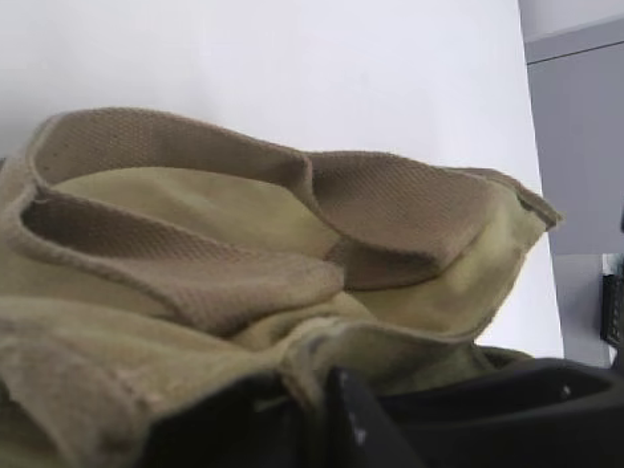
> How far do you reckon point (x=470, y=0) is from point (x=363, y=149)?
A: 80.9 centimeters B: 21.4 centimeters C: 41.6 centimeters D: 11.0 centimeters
B
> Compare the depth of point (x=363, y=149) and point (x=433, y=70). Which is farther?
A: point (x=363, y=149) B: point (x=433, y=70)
B
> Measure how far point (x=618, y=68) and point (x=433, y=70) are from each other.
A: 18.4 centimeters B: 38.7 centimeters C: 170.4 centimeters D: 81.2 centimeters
B
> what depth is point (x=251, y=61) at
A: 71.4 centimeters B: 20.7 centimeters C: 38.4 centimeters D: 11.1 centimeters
C
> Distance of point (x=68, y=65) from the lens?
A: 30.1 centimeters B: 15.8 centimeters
A
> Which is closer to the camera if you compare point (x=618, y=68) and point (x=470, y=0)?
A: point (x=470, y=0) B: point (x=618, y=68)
A
